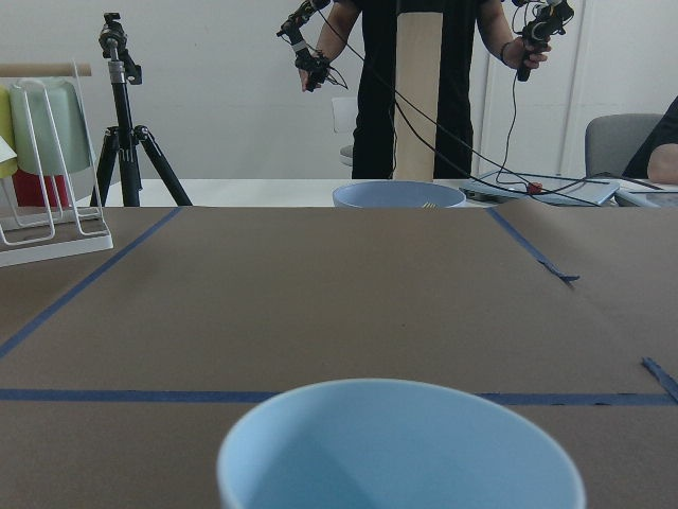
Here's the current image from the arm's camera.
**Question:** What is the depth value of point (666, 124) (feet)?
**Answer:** approximately 4.3ft

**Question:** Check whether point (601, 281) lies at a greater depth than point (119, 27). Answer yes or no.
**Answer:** no

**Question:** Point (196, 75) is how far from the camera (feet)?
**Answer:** approximately 7.6ft

